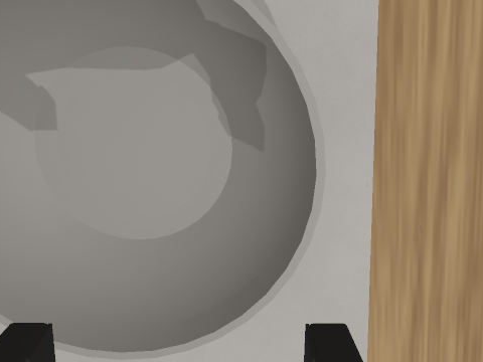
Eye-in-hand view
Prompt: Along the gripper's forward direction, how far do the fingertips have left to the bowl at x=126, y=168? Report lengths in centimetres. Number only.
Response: 8.9

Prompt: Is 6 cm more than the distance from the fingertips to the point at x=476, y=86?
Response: no

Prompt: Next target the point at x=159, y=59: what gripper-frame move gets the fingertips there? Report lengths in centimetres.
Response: 1.5 left, then 6.1 up, then 8.8 forward

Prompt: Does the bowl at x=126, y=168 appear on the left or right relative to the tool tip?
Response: left

